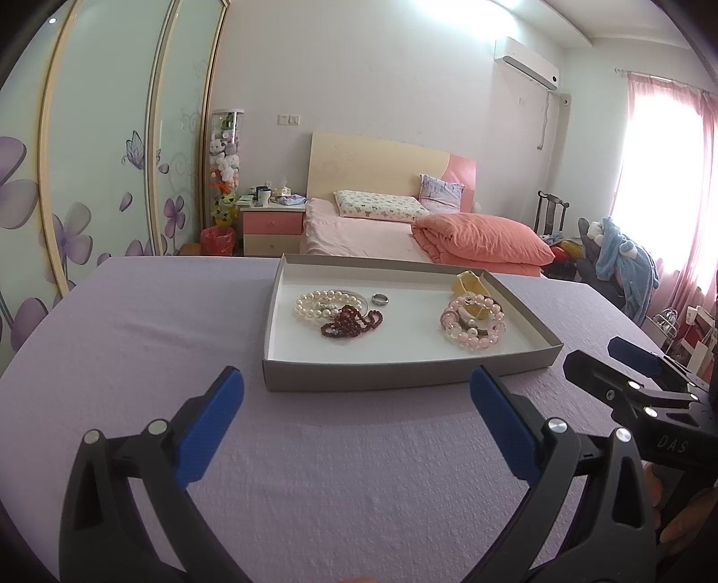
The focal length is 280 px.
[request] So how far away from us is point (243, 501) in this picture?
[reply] 124 mm.
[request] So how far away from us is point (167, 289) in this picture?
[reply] 309 mm.
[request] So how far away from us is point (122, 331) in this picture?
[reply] 223 mm.
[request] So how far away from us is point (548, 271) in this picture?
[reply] 2026 mm.
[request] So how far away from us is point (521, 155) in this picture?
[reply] 2285 mm.
